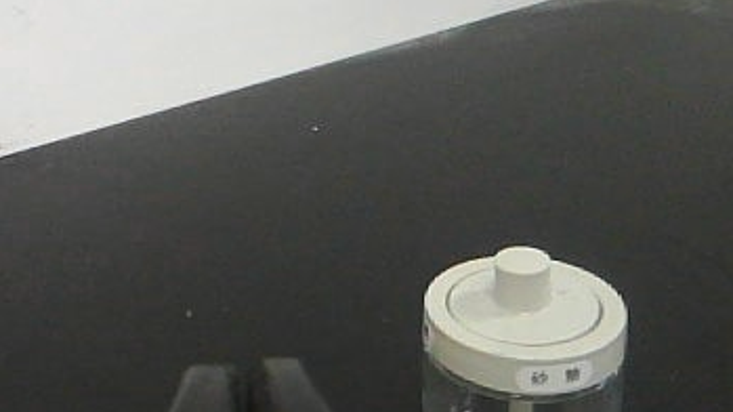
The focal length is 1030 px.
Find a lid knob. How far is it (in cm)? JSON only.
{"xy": [524, 291], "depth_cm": 40.5}
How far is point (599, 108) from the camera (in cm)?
82.3
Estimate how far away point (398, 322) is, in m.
0.56
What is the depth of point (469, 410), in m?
0.41
